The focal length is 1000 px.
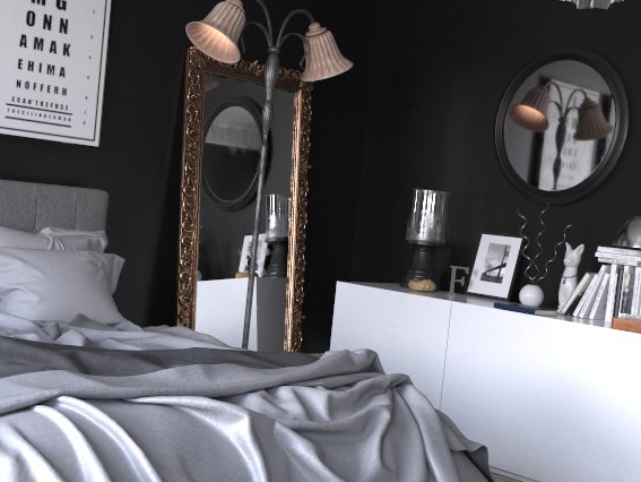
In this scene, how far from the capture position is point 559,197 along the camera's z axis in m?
5.79

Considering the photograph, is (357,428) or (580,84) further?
(580,84)

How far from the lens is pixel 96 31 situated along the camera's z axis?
5498mm

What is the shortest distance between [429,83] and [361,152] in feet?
2.35

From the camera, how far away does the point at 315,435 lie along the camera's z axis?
10.6ft

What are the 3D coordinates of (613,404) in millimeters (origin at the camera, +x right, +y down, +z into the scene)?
(1419, 792, 4798)

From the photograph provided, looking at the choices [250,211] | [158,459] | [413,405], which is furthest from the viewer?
[250,211]

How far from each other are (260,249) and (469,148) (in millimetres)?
1470

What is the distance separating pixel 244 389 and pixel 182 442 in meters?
0.46

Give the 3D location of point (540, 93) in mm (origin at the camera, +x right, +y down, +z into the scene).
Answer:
(1310, -875, 5955)

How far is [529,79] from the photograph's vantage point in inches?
237

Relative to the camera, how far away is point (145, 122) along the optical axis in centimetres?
581

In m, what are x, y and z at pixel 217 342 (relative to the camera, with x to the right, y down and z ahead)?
(-0.44, 0.43, 4.30)

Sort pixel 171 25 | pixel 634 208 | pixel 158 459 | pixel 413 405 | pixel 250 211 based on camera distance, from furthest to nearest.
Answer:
pixel 250 211 > pixel 171 25 > pixel 634 208 > pixel 413 405 > pixel 158 459

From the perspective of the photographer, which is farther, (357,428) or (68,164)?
(68,164)

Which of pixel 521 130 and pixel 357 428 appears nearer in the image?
pixel 357 428

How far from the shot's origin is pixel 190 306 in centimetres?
595

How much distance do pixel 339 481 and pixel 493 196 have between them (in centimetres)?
345

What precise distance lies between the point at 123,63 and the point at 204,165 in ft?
2.48

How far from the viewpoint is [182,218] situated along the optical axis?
5.91 meters

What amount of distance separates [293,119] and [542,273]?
6.16 ft

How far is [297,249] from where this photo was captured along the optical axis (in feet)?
21.4

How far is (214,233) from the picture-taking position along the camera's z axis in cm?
607
